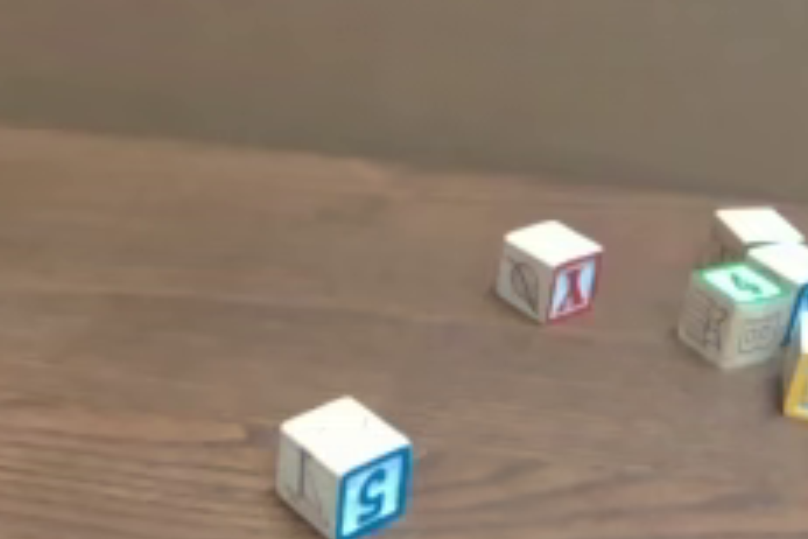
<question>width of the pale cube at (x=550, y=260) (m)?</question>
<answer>My estimate is 0.041 m.</answer>
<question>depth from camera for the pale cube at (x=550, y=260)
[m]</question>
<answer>Approximately 0.467 m.</answer>
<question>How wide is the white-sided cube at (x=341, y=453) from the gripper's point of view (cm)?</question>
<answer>Probably around 4.7 cm.</answer>
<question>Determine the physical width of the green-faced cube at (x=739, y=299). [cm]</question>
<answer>4.0 cm wide.</answer>
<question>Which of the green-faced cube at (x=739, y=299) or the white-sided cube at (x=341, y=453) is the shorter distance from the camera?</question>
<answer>The closer one is the white-sided cube.</answer>
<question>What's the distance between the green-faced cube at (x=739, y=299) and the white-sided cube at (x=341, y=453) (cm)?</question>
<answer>Straight line: 19.0 cm.</answer>
